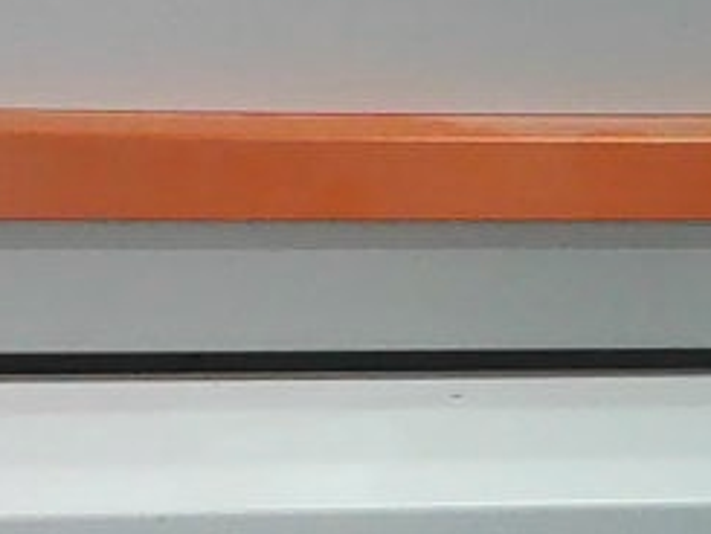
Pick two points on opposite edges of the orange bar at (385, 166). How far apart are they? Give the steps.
Real size ≈ 2.5 cm
Edges: (385, 117), (385, 219)
Size in the image = 219 - 117 = 102 px
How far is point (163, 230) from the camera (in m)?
0.341
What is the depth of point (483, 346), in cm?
37.2
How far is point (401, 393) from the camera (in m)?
0.358
